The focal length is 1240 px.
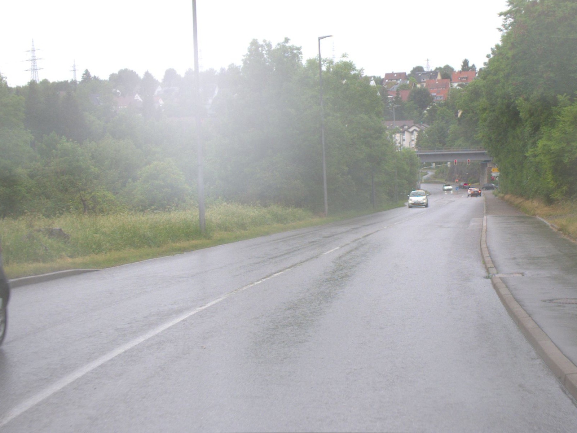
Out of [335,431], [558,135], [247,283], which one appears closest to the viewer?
[335,431]

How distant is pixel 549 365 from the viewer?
10523 mm

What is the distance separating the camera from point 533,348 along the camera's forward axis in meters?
11.8

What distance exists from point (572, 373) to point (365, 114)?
6879cm

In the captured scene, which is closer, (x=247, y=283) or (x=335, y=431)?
(x=335, y=431)

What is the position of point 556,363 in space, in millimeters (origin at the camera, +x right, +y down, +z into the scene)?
(2268, 1234, 10422)

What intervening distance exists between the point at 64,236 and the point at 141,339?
47.9 ft

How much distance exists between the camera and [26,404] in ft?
29.2

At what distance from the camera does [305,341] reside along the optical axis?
12484mm

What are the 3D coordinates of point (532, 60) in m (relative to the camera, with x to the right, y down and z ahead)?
(11.78, -7.49, 59.34)

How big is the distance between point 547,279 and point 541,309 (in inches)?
188

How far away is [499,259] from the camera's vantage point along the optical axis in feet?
79.1

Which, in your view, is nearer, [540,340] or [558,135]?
[540,340]

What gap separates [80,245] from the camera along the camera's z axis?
27.2 m

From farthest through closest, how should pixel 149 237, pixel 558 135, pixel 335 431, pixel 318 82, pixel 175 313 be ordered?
1. pixel 318 82
2. pixel 558 135
3. pixel 149 237
4. pixel 175 313
5. pixel 335 431

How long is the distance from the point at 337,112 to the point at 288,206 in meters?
15.2

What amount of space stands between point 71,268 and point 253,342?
1048cm

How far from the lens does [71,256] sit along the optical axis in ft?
85.4

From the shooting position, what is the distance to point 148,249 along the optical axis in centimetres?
3139

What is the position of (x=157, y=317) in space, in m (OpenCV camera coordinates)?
(-1.59, 1.21, 14.94)

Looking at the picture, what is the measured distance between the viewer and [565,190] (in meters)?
57.7

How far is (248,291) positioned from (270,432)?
1075 cm

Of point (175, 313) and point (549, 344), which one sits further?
point (175, 313)
